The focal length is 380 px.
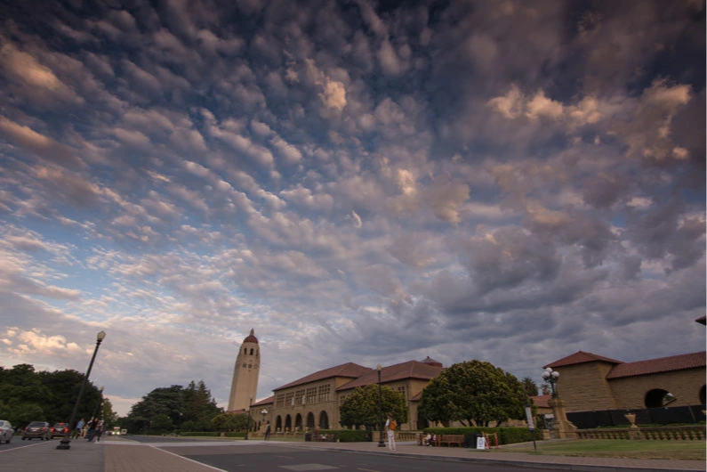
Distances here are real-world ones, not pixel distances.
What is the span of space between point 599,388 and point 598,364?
7.78 feet

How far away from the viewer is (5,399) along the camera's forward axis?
224 feet

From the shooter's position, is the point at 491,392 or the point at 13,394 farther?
the point at 13,394

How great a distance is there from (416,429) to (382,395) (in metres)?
9.75

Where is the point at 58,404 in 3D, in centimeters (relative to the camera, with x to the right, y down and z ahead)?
(-6062, 3460, 7719)

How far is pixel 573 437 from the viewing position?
28578 mm

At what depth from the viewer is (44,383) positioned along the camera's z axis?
79875 mm

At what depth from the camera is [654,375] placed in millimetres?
35500

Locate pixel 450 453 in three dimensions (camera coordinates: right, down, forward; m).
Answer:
(5.06, 11.36, 19.64)

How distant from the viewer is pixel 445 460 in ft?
55.9

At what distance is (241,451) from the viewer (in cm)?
2231

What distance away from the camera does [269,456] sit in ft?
62.8

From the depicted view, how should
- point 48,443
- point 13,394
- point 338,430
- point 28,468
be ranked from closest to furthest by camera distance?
point 28,468
point 48,443
point 338,430
point 13,394

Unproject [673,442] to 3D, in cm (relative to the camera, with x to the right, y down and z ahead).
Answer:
(1654, 1064, 1942)

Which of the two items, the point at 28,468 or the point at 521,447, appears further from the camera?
the point at 521,447

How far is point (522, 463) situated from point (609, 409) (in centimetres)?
3081

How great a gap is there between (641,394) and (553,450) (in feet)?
82.6

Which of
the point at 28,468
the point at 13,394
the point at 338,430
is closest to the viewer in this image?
the point at 28,468

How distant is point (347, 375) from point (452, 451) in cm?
4674

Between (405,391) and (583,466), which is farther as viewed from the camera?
(405,391)

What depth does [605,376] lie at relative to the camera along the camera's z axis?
39.1 metres

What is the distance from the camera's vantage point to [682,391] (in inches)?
1304

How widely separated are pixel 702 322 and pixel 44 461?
135 ft
